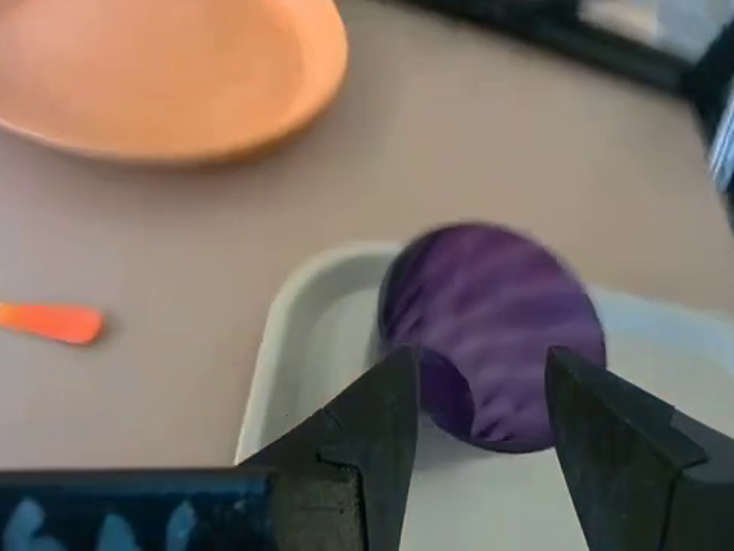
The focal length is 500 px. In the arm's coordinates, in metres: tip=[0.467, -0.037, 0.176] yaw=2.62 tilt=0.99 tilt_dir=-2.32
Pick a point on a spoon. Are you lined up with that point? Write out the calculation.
Spoon: pixel (61, 322)
Spot straight below the gripper: (344, 512)
Error right in the picture ≈ -0.159 m
Error up in the picture ≈ 0.083 m
Picture right, in the arm's axes = (cos(yaw), sin(yaw)) = (cos(2.62), sin(2.62)) = (-0.867, 0.498)
Picture up, in the arm's axes = (-sin(yaw), cos(yaw)) = (-0.498, -0.867)
Move = error right · picture right + error up · picture up = -0.159 · (-0.867, 0.498) + 0.083 · (-0.498, -0.867) = (0.097, -0.151) m
Goal = tip + move = (0.467, -0.037) + (0.097, -0.151) = (0.564, -0.188) m
Distance to move = √(0.097² + (-0.151)²) = 0.179 m
Lined up (within 0.02 m)? 0.179 ≥ 0.02, so no
